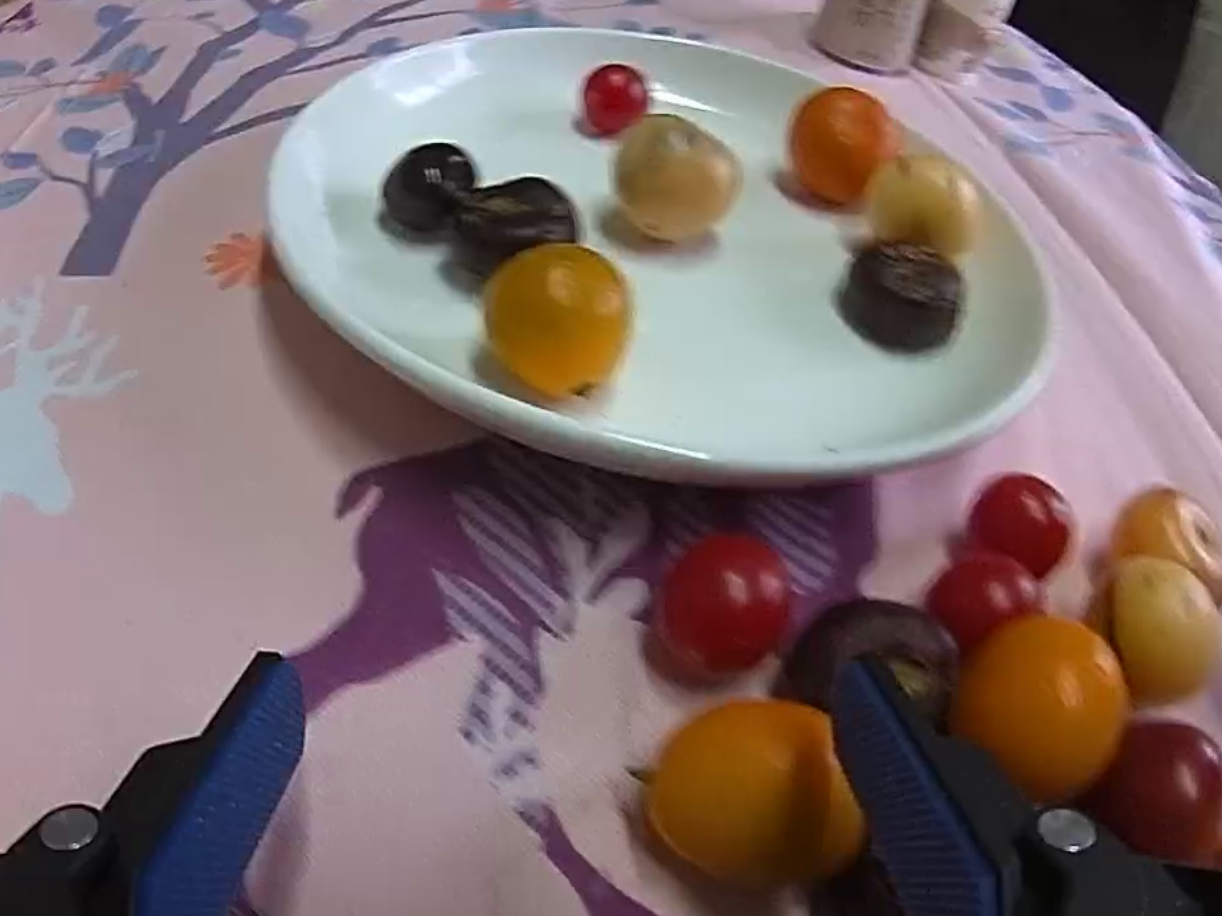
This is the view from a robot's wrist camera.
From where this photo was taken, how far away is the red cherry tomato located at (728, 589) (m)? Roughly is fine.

0.16 m

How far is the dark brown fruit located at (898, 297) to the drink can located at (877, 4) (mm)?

299 mm

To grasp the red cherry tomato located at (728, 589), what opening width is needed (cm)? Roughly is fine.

3 cm

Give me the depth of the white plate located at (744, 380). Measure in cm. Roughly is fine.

22 cm

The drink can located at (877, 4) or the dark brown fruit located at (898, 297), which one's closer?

The dark brown fruit

